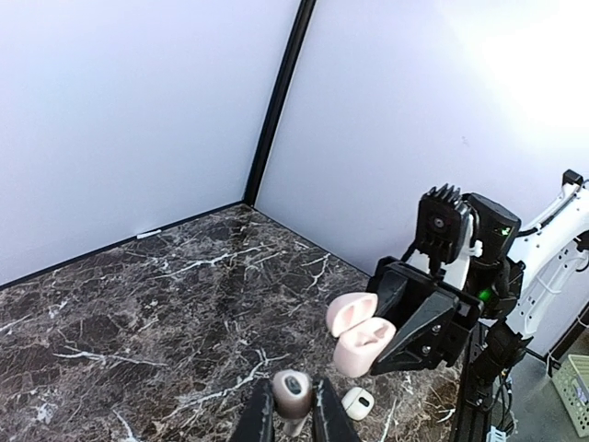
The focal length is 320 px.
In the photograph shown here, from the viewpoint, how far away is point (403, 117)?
0.699 metres

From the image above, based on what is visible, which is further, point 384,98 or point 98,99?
point 384,98

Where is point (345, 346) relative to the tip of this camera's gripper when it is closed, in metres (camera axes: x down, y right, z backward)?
(0.018, 0.032, -0.079)

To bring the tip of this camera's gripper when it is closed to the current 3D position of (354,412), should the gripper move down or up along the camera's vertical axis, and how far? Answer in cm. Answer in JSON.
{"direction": "down", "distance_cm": 21.8}

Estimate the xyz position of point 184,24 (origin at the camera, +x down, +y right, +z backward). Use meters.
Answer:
(-0.376, -0.194, -0.498)

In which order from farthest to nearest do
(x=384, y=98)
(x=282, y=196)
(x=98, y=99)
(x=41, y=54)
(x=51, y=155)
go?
1. (x=282, y=196)
2. (x=384, y=98)
3. (x=98, y=99)
4. (x=51, y=155)
5. (x=41, y=54)

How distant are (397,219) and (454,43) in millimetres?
463

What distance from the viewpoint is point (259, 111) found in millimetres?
837

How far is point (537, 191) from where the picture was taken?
565 mm

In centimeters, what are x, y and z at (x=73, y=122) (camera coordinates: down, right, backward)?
(-16.3, -34.9, -41.7)

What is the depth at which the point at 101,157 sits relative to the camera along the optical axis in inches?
19.63

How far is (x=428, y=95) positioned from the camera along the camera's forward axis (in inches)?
25.60

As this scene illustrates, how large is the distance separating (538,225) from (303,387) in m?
0.413

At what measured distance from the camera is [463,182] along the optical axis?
0.662 meters

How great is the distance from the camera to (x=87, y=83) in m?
0.406

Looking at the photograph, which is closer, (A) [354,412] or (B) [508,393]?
(A) [354,412]

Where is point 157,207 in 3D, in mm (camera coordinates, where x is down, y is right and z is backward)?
(-33, -295, -684)

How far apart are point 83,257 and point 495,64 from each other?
0.968 meters

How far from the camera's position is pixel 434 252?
0.704 ft

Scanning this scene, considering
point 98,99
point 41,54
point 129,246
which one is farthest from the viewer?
point 129,246

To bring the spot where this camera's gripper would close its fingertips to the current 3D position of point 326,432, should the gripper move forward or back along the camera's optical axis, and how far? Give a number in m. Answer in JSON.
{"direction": "back", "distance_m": 0.030}

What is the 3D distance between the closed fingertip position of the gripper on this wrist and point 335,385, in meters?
0.416

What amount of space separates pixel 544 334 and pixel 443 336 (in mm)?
718

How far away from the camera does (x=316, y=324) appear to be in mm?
564

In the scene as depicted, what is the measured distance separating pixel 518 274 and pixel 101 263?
0.657 meters

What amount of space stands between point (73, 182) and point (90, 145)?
72 millimetres

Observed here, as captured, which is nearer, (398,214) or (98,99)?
(98,99)
